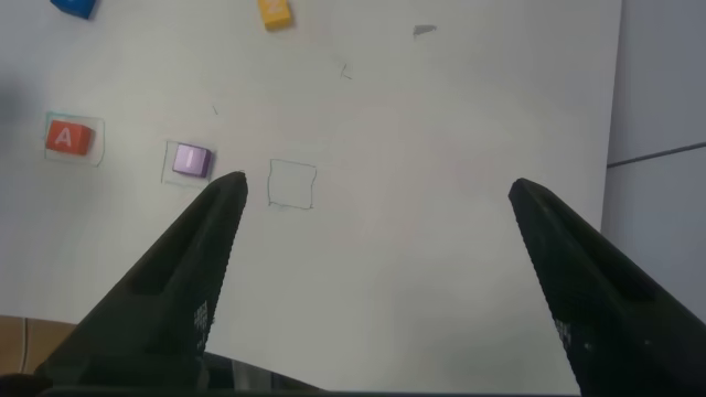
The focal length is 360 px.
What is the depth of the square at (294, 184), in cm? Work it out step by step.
Actual size ≈ 4.8 cm
Edge pixels: (268, 181), (313, 187)
Size in the image = √((313 - 268)² + (187 - 181)²) = 45 px
Depth = focal length × actual size / size in the image = 360 × 4.8 / 45 = 38.4 cm
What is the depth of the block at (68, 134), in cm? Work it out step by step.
Actual size ≈ 3.1 cm
Edge pixels: (65, 153), (71, 122)
Size in the image = √((71 - 65)² + (153 - 122)²) = 32 px
Depth = focal length × actual size / size in the image = 360 × 3.1 / 32 = 34.9 cm
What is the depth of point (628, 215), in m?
0.406
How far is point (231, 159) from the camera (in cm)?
38.1
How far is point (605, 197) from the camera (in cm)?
43.6
